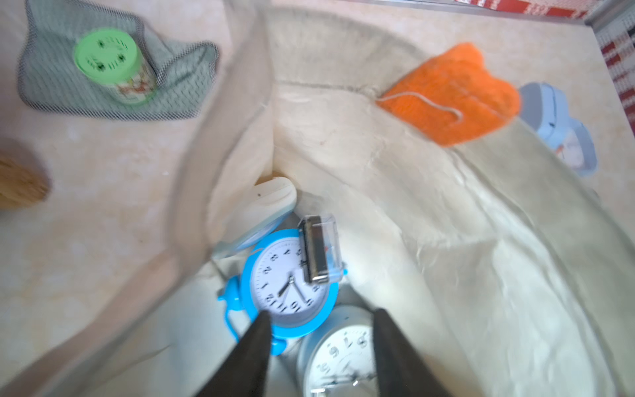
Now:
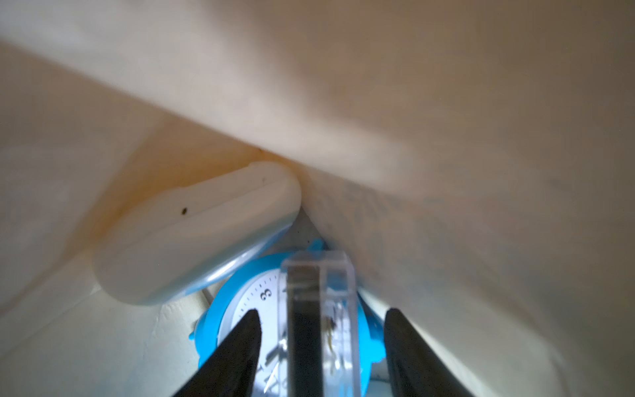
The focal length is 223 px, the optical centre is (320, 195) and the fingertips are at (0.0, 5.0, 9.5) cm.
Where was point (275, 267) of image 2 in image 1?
[280, 238]
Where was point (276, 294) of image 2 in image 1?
[281, 256]
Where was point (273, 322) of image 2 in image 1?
[281, 272]
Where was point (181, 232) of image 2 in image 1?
[256, 205]
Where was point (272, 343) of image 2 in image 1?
[281, 284]
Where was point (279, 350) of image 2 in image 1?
[289, 284]
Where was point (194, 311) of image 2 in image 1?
[217, 283]
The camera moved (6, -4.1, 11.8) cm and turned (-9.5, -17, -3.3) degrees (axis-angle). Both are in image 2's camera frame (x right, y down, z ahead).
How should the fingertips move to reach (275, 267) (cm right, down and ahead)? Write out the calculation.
Match in image 1: (280, 238)
Lens distortion: small
With the camera's turn undone = (280, 238) rotated by (9.5, 17, 3.3) degrees = (346, 200)
Parallax in x = 346 - 275 = 71 px
Pixels from centre = 346 - 320 = 26 px
Depth = (focal length * move right - pixels from centre * move ahead) / parallax = (223 * 6 - 26 * 11.8) / 71 = (1338 - 306.8) / 71 = 1031.2 / 71 = 14.5 cm
Right of the camera ~ -2.9 cm
Down from the camera ~ 4.3 cm
From the fingertips = (right, down, depth) - fingertips = (-2.9, 4.3, 14.5) - (0.0, 5.0, 9.5) = (-2.9, -0.7, 5.0) cm
If I closed now, would that point be between the fingertips? no
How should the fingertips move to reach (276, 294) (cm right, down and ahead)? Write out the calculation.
Match in image 1: (281, 256)
Lens distortion: small
With the camera's turn undone = (281, 256) rotated by (9.5, 17, 3.3) degrees = (346, 217)
Parallax in y = 217 - 294 = -77 px
Pixels from centre = 217 - 195 = 22 px
Depth = (focal length * move down - pixels from centre * move ahead) / parallax = (223 * (-4.1) - 22 * 11.8) / (-77) = (-914.3 - 259.6) / (-77) = -1173.9 / (-77) = 15.2 cm
Right of the camera ~ -3.0 cm
Down from the camera ~ 6.3 cm
From the fingertips = (right, down, depth) - fingertips = (-3.0, 6.3, 15.2) - (0.0, 5.0, 9.5) = (-3.0, 1.3, 5.7) cm
If I closed now, would that point be between the fingertips? no
